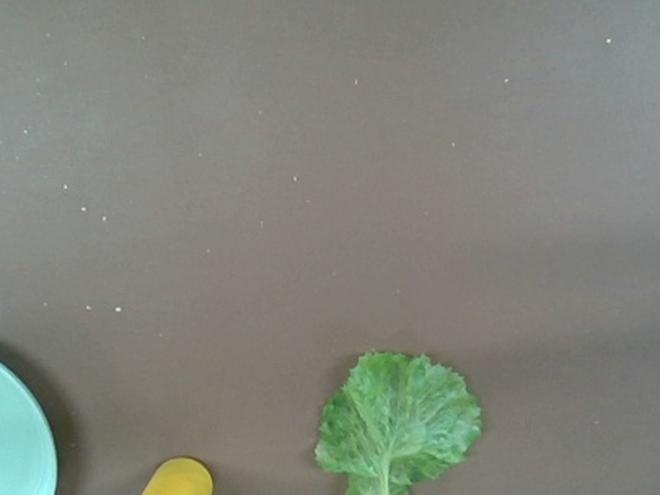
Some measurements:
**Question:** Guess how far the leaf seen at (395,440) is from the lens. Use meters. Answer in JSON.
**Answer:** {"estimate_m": 0.455}

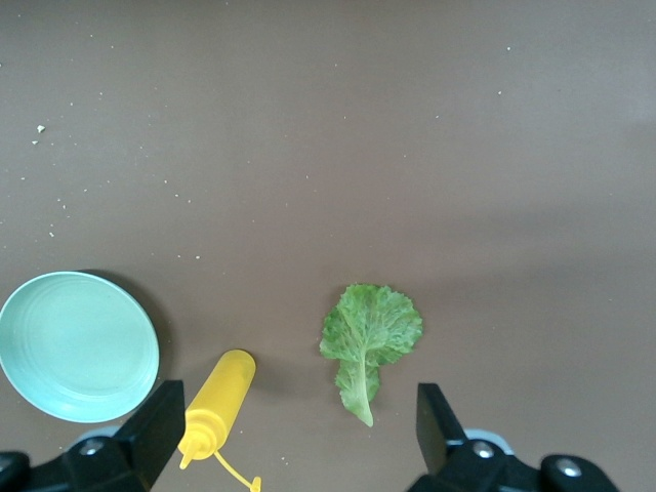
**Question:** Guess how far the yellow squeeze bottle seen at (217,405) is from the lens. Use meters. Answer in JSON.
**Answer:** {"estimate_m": 0.379}

